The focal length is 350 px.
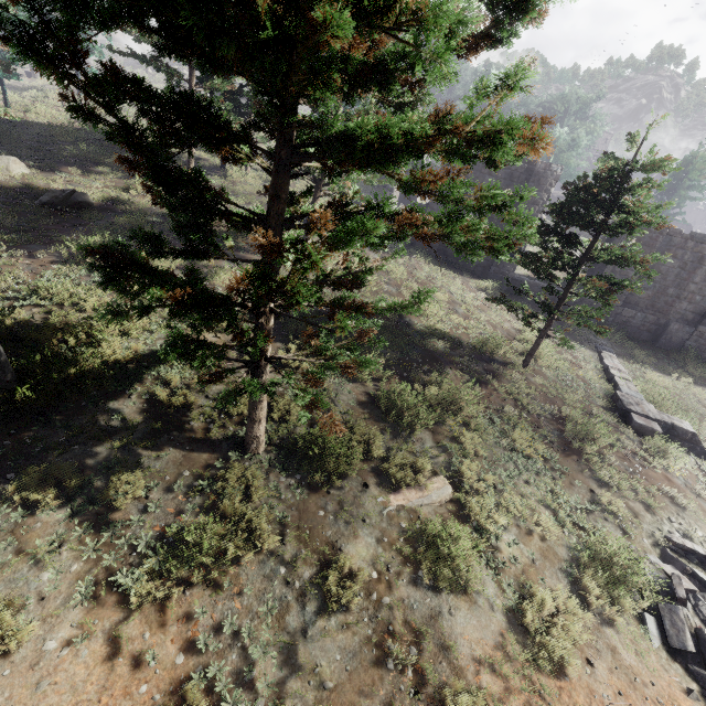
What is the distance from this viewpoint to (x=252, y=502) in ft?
21.3

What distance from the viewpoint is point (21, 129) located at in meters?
21.3

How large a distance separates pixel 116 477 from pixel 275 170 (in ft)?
18.5

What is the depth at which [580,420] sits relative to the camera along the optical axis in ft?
36.7

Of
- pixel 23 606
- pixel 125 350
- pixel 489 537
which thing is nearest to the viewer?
pixel 23 606

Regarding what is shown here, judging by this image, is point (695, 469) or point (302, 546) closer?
point (302, 546)

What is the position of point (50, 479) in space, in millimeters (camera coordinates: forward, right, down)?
(5723, -4909, 2048)

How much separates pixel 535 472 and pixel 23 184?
73.1ft

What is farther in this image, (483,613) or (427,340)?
(427,340)

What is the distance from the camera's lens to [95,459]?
6324mm

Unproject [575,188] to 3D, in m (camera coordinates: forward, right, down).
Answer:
(10.15, 6.39, -4.74)

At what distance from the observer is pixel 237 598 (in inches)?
209

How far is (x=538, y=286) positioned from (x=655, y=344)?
7126mm

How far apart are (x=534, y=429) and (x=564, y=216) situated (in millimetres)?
6597

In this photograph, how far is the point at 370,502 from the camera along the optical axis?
703 centimetres

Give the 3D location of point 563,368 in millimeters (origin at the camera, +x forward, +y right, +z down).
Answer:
(14375, 8558, 651)

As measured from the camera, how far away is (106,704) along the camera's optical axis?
161 inches

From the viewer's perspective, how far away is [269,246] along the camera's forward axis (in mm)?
2975

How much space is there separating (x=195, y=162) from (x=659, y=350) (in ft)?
103

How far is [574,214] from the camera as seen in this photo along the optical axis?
33.2 ft

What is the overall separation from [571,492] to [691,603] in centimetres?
276

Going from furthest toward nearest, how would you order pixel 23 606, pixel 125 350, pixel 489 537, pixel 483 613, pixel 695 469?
pixel 695 469 → pixel 125 350 → pixel 489 537 → pixel 483 613 → pixel 23 606

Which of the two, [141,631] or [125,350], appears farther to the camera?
[125,350]
